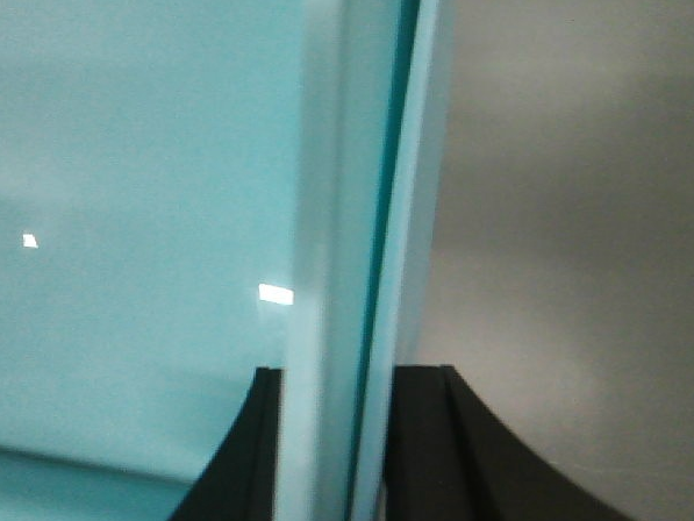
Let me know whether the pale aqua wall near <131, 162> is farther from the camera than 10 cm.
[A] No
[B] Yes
B
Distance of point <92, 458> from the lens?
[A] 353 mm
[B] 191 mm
B
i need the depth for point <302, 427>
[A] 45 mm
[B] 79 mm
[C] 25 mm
B
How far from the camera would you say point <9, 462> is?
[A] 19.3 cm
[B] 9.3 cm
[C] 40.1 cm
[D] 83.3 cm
A
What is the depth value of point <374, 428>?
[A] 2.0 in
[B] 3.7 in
B
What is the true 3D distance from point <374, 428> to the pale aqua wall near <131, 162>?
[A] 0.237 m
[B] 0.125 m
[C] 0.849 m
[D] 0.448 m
B
